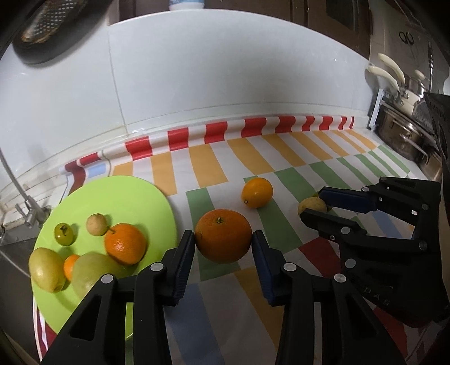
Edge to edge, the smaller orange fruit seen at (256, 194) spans 4 cm.
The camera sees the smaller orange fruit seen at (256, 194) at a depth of 18 cm.
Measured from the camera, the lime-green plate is 19 cm away.
